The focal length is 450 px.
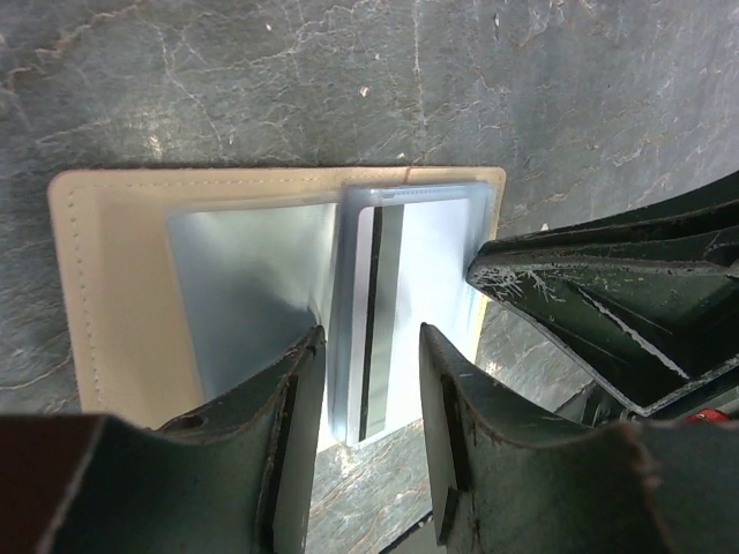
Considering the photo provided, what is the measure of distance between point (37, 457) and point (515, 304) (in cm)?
15.8

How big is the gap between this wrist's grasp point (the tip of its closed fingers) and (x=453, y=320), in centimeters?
5.6

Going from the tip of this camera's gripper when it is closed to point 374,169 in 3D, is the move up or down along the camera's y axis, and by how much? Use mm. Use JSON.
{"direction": "up", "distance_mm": 55}

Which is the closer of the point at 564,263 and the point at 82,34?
the point at 82,34

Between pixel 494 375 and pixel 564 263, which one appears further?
pixel 494 375

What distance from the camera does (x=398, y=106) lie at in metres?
0.146

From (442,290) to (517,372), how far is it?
0.377 ft

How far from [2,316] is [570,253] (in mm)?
157

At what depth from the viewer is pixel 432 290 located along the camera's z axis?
0.579ft

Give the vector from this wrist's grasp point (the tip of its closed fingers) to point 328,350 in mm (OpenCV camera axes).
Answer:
(-15, 6, 11)

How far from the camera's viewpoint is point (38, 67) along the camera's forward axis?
8.6 centimetres

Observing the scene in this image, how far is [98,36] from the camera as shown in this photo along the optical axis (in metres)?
0.091

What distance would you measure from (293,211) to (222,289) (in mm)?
30

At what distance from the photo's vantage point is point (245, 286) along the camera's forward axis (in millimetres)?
130

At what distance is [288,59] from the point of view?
0.117 m

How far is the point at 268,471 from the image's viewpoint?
0.238 feet

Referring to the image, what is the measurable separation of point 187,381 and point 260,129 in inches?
2.87

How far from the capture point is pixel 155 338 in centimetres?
11.8

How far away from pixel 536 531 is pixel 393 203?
116mm

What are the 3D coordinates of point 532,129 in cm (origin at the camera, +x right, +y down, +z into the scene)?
(6.9, -6.5, 19.8)

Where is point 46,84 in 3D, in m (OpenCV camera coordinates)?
(-0.065, -0.038, 0.088)

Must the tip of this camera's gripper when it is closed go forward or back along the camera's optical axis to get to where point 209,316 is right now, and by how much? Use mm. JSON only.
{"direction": "back", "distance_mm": 24}

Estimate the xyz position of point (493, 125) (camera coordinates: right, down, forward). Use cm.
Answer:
(4.7, -6.1, 18.0)

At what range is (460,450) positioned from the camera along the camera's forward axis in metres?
0.070

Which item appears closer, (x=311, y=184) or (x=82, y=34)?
(x=82, y=34)

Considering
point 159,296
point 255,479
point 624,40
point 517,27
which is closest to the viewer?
point 255,479

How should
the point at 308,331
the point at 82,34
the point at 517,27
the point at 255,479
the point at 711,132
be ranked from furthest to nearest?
the point at 711,132 > the point at 517,27 > the point at 308,331 > the point at 82,34 > the point at 255,479
